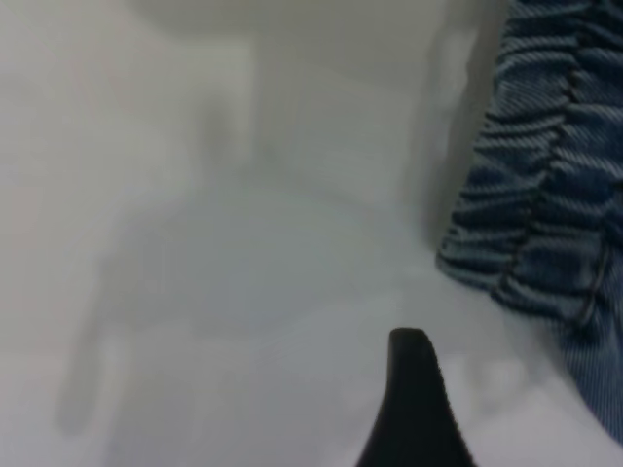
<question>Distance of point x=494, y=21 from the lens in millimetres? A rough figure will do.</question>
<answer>~150 millimetres</answer>
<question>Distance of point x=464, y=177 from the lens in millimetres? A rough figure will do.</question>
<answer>~161 millimetres</answer>
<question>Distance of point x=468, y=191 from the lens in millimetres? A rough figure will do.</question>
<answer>~150 millimetres</answer>
